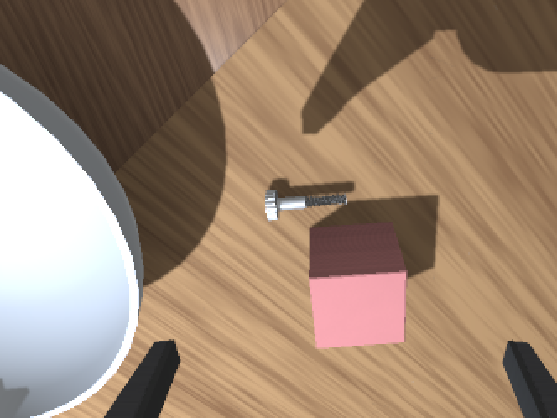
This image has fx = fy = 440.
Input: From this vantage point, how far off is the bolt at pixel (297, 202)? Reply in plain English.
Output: From where the picture was taken, the bolt at pixel (297, 202) is about 8.0 inches away.
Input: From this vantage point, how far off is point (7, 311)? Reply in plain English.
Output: From where the picture was taken, point (7, 311) is about 9.4 inches away.
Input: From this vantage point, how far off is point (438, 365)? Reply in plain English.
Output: From where the picture was taken, point (438, 365) is about 10.4 inches away.
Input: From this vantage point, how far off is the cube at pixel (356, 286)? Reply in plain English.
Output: From where the picture was taken, the cube at pixel (356, 286) is about 7.3 inches away.
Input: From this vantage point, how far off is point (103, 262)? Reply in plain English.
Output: From where the picture was taken, point (103, 262) is about 8.7 inches away.
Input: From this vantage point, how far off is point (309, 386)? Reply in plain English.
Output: From where the picture was taken, point (309, 386) is about 11.0 inches away.
